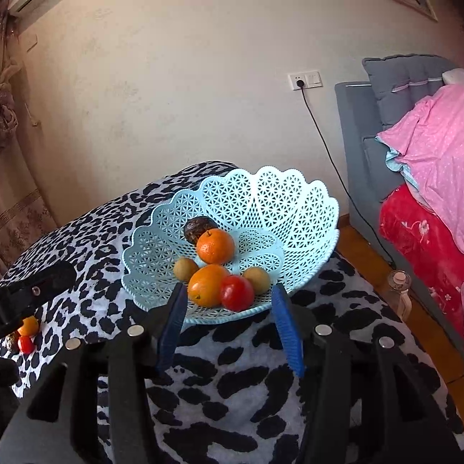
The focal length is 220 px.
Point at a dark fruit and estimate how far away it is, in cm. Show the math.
Location: (198, 226)
Endpoints: (185, 238), (210, 218)
Size in pixels = sqrt((210 - 185)^2 + (238 - 218)^2) = 32 px
Physical size ≈ 3.7 cm
Depth = focal length * physical size / size in pixels = 220 * 3.7 / 32 = 25.4 cm
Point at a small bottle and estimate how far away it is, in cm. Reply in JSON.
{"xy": [399, 287], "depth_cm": 62.9}
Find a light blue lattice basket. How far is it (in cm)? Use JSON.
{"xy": [286, 199], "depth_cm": 25.4}
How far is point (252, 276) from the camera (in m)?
0.184
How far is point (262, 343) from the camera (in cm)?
15.3
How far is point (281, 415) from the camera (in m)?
0.101
